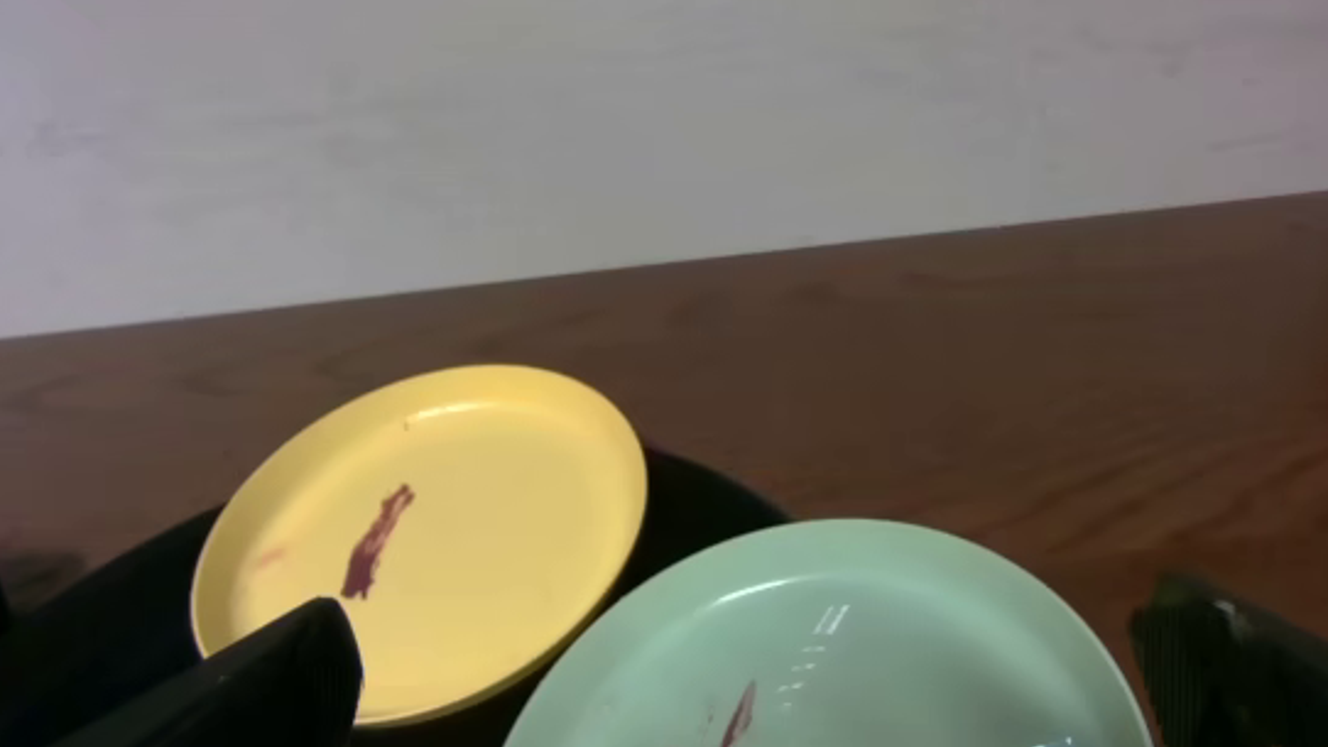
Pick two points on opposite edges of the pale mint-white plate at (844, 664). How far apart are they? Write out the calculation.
Physical span ~ 17.8 cm
Edges: (559, 662), (1111, 662)
Span in pixels = 1111 - 559 = 552 px
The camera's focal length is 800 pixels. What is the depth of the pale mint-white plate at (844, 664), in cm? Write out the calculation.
Distance from the camera = focal length * physical span / span in pixels = 800 * 17.8 / 552 = 25.8 cm
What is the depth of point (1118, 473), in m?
0.363
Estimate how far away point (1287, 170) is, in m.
0.603
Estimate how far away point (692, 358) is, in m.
0.488
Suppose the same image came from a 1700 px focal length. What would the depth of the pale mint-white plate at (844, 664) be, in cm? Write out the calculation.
Distance from the camera = focal length * physical span / span in pixels = 1700 * 17.8 / 552 = 54.8 cm
